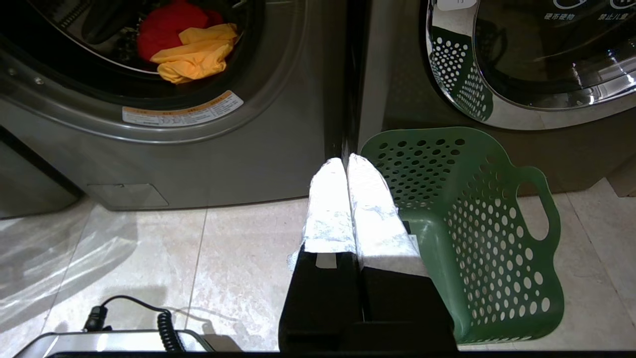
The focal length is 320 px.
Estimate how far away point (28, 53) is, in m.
0.521
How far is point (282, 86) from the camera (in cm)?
57.7
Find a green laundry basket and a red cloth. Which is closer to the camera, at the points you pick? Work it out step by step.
Green laundry basket: at (453, 179), depth ≈ 72.8 cm
Red cloth: at (177, 16), depth ≈ 65.6 cm
Depths: 65.6 < 72.8
Closer: red cloth
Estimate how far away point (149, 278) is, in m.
0.794
